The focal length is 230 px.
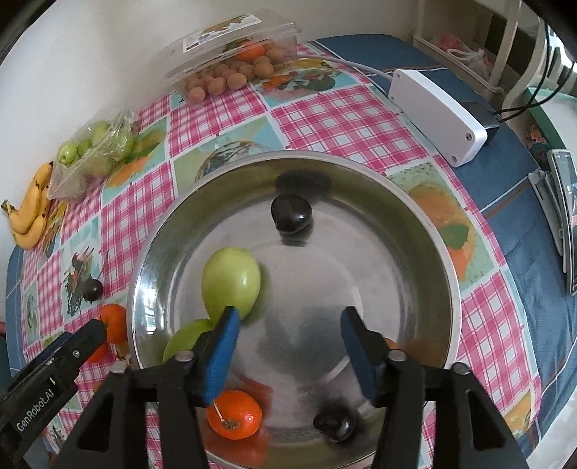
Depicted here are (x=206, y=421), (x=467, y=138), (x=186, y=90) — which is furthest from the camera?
(x=186, y=90)

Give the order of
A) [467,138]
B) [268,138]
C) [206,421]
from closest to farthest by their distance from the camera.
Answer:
[206,421] < [467,138] < [268,138]

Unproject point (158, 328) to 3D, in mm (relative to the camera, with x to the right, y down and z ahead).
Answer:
(-107, 74, 155)

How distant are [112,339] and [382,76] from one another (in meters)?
0.400

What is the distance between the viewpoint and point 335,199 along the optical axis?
17.5cm

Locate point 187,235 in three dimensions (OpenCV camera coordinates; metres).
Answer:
(-0.085, 0.000, 0.182)

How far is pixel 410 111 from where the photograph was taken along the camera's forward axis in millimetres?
200

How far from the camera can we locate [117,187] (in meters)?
0.242

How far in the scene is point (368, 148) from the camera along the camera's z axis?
20.0 cm

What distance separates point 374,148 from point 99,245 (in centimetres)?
32.9

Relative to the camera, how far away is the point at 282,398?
13.5 centimetres

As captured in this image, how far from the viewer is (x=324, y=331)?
0.491 ft

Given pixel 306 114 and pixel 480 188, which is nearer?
pixel 480 188

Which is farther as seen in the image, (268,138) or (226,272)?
(268,138)

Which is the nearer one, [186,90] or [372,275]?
[372,275]

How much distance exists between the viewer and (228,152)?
0.729 feet

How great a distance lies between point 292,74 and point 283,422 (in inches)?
15.27

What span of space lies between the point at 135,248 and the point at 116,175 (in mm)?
140

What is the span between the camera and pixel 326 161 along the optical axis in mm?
162

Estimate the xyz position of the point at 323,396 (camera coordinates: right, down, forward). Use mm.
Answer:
(25, 113, 132)

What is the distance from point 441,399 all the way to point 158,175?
0.300 metres

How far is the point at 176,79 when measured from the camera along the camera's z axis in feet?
0.671

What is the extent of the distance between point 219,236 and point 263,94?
0.189 meters
